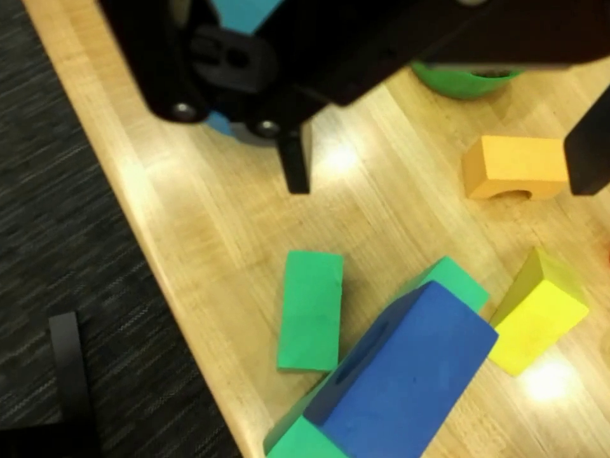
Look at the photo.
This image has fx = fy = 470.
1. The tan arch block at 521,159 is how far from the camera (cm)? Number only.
32.0
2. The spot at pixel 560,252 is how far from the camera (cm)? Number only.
34.1
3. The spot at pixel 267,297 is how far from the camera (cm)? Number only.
30.8
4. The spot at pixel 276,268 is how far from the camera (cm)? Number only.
31.4
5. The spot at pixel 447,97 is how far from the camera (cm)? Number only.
36.8
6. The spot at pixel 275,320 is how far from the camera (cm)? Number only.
30.3
